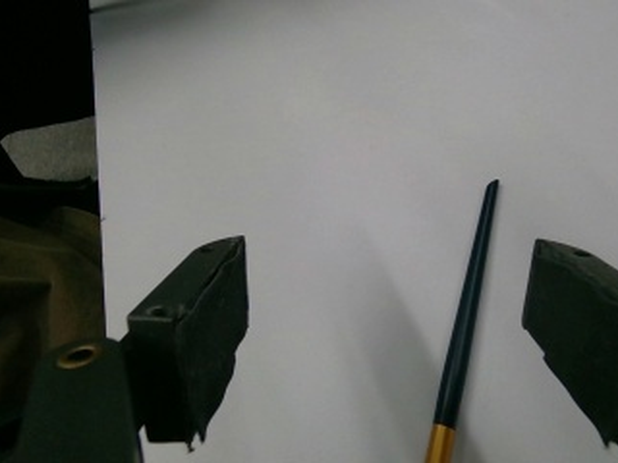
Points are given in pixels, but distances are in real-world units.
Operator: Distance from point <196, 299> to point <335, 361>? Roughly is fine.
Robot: 10 cm
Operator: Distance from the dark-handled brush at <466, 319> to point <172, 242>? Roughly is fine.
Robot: 15 cm
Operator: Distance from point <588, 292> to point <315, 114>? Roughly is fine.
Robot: 20 cm
